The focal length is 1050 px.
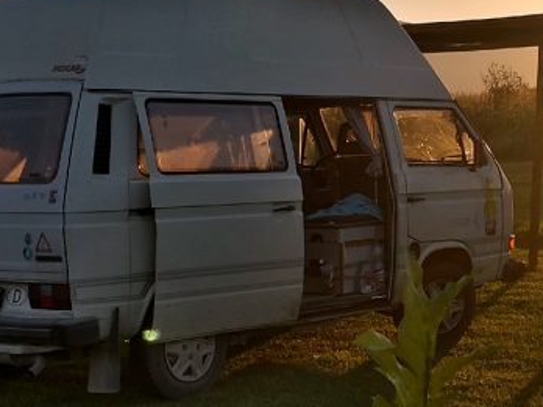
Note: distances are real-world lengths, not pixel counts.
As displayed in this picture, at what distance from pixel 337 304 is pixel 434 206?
3.88ft

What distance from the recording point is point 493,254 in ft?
30.3

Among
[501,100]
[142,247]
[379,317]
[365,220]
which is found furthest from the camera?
[501,100]

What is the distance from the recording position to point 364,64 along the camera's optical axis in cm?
855

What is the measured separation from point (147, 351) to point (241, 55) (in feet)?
7.08

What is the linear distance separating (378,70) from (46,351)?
3.54 meters

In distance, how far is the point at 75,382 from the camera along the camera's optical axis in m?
8.40

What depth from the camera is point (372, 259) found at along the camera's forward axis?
27.9ft

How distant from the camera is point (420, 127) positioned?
8.87 metres

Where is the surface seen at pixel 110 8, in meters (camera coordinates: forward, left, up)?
(7.21, 1.05, 1.30)

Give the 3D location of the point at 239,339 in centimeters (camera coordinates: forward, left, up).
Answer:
(777, 21, -98)

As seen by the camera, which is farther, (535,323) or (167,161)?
(535,323)

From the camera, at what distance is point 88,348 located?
7.13 meters

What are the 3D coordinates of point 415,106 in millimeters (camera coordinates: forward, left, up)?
(8872, -1227, 826)

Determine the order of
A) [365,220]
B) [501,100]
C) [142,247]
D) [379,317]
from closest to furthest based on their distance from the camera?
[142,247]
[365,220]
[379,317]
[501,100]

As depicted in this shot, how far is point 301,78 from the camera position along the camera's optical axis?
7.96 metres

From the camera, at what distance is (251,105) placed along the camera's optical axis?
7.63 metres

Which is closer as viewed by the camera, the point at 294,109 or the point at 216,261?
the point at 216,261

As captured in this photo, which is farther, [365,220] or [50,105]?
[365,220]

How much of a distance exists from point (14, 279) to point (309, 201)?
3.16 meters

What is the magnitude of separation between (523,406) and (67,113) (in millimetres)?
3554

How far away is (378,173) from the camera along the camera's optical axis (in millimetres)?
8517

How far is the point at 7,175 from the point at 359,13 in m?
3.31
